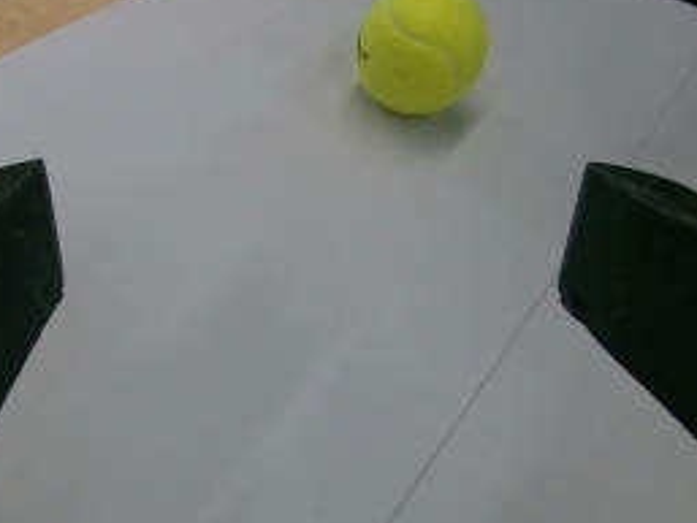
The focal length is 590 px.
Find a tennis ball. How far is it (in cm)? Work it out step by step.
Pixel: (424, 36)
Endpoints: (359, 46), (486, 46)
Apparent span = 486 - 359 = 127 px
Real span ~ 6.2 cm
Depth = focal length * real span / apparent span = 590 * 6.2 / 127 = 28.8 cm
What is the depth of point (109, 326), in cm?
22.9
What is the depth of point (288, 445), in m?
0.206
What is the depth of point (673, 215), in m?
0.075
